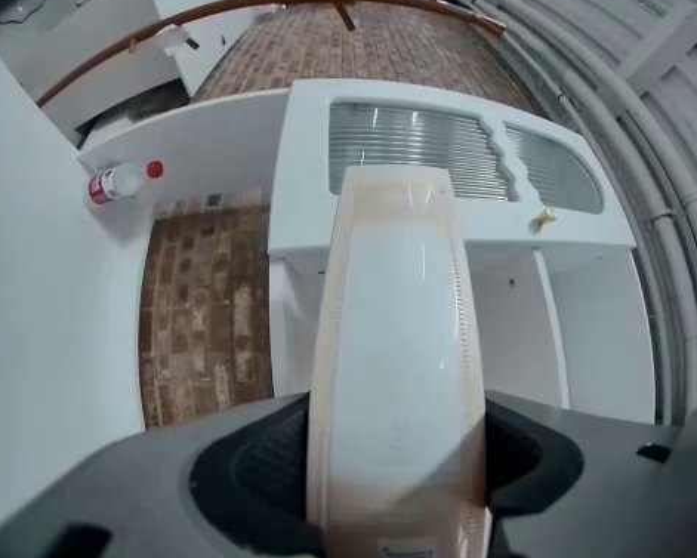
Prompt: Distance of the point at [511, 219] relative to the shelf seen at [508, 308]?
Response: 5.7 inches

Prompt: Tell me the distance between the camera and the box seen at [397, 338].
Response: 2.9 inches

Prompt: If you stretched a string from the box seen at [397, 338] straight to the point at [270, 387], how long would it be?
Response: 19.4 inches

